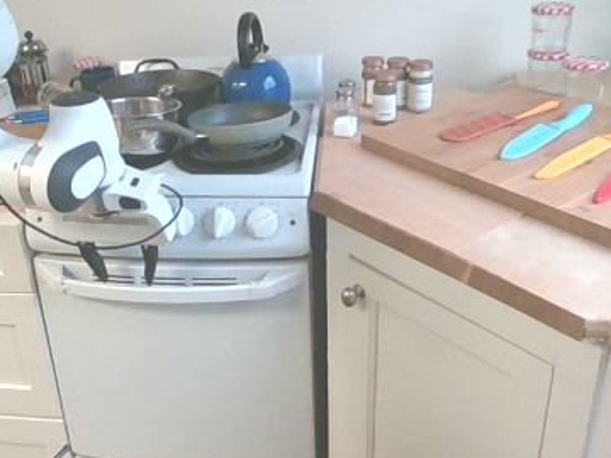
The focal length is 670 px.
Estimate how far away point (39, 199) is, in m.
0.863
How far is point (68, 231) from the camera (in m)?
1.058
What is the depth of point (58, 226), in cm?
105.7
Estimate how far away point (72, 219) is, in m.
1.041
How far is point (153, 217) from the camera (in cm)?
98.7
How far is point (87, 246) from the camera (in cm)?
107.8
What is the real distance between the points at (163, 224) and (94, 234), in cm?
12.7
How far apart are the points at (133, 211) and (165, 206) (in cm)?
5.2
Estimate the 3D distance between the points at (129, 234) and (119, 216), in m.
0.035
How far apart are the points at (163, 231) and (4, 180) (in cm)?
25.0
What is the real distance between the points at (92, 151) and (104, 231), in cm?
19.7
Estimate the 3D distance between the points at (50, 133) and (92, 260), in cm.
29.3
